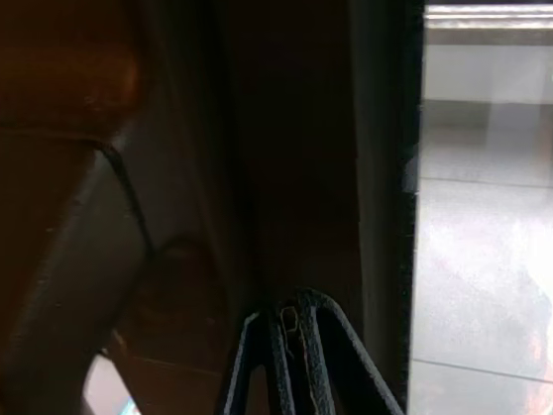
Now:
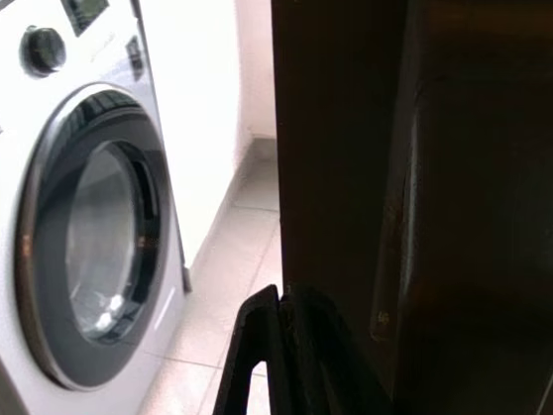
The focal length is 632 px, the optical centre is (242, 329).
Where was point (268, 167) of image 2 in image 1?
hidden
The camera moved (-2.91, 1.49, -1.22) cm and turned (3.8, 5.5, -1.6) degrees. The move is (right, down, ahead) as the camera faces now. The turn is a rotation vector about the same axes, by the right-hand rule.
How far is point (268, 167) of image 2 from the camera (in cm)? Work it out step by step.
In image 1: hidden, so can't triangulate
Depth by eye ~ 192.4 cm
